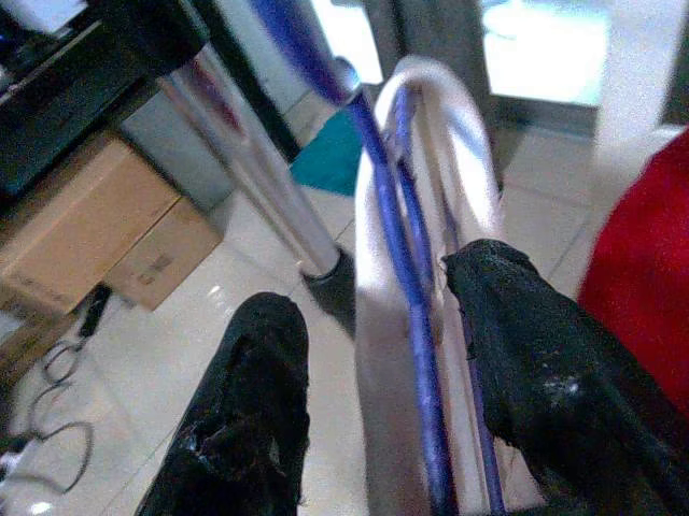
Looking at this photo, is the point at 211,410 farther from the camera than the point at 436,367? -> No
Tell me how far into the scene the point at 265,401 sits, measured from the camera. Use centimeters. Number only. -> 7.1
Which is the closer of the two, the point at 531,352 or the point at 427,439? -> point at 531,352
What depth would a depth sensor at the camera report for the point at 277,374 (centimeters)? Number only. -> 7.7
i need the depth for the point at 195,401
Use centimeters. Number only. -> 7.0
